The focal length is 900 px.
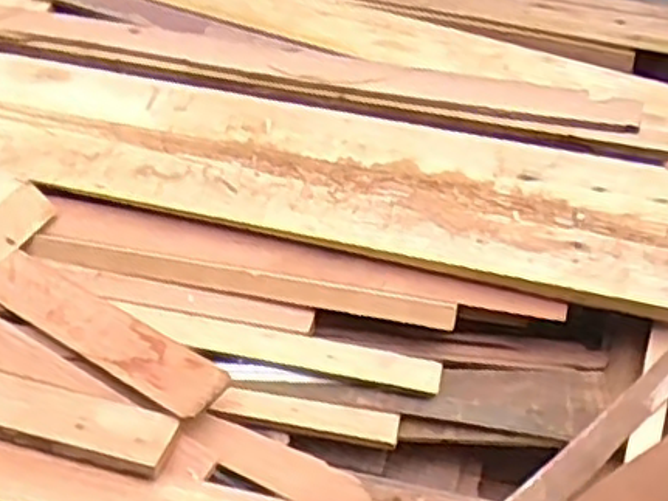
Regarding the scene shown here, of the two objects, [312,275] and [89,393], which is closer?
[89,393]

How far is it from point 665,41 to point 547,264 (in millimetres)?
322

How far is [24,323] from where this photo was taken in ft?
2.299

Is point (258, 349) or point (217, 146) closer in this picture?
point (258, 349)

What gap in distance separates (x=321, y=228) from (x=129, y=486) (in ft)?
0.837

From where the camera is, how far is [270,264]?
73.9 cm

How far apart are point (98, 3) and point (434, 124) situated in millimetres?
407

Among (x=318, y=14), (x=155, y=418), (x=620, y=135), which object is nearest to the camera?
(x=155, y=418)

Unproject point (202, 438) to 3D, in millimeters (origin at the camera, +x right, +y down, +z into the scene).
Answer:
(-92, 132, 639)

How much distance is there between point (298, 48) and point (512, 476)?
456 mm

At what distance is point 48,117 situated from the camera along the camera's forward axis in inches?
33.31

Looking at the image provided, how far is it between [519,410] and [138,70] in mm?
499

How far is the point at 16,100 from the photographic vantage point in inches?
34.01

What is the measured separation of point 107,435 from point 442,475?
0.844ft

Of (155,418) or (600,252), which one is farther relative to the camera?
(600,252)

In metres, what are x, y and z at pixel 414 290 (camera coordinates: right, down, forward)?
(0.064, 0.032, 0.720)

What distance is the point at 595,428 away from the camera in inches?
25.32

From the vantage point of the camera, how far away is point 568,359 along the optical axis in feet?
2.363

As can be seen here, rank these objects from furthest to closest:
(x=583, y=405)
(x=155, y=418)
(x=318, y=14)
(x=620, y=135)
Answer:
1. (x=318, y=14)
2. (x=620, y=135)
3. (x=583, y=405)
4. (x=155, y=418)

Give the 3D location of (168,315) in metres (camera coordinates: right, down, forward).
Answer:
(-0.130, 0.051, 0.719)

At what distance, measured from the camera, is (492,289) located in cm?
70.8

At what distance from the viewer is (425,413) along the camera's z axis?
67.4 cm

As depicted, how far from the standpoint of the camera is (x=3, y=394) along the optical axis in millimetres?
638
